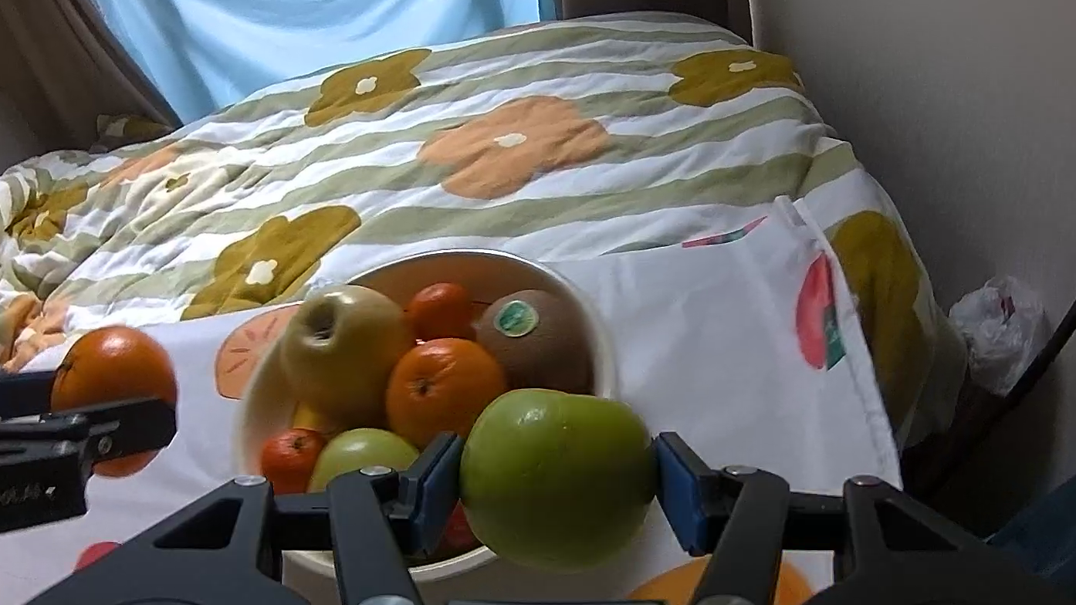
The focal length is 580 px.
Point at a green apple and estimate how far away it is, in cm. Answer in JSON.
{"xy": [556, 472], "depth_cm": 11.9}
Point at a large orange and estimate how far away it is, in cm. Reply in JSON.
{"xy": [444, 381], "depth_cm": 25.0}
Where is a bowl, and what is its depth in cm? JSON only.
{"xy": [488, 274], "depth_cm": 33.4}
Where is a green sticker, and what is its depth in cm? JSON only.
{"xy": [517, 319], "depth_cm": 28.1}
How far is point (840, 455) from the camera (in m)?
0.221
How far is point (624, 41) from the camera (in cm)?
107.1
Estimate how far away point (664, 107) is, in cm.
87.3
